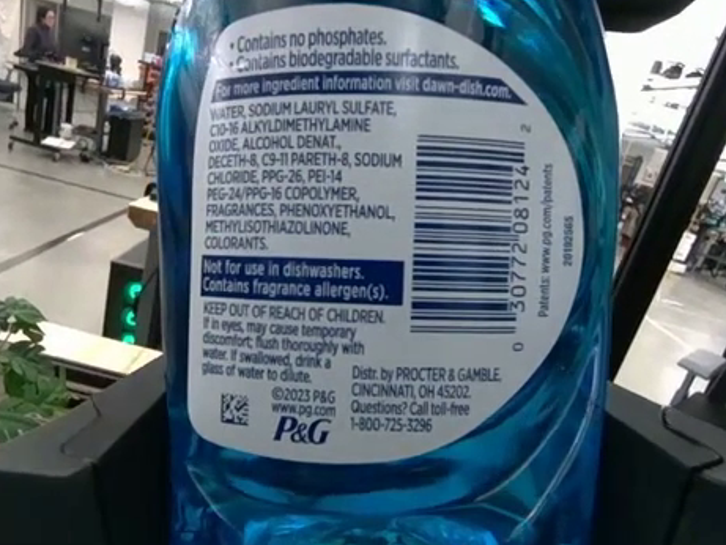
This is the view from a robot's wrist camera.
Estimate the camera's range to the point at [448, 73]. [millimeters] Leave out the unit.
65
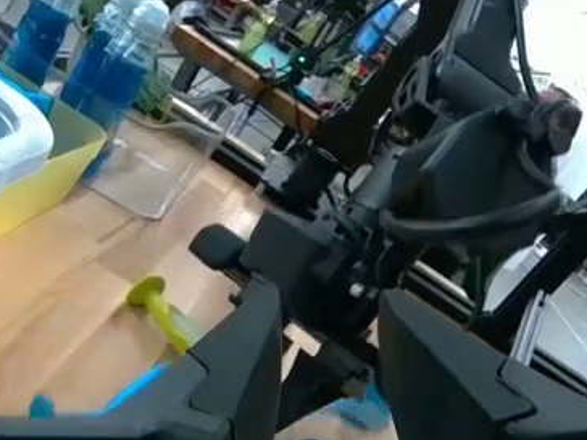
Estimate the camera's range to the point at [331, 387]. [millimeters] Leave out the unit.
298
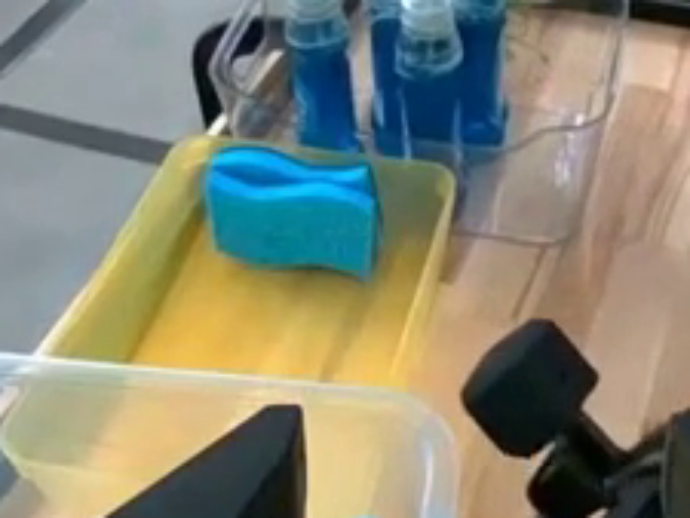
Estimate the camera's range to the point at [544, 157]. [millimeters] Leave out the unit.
708
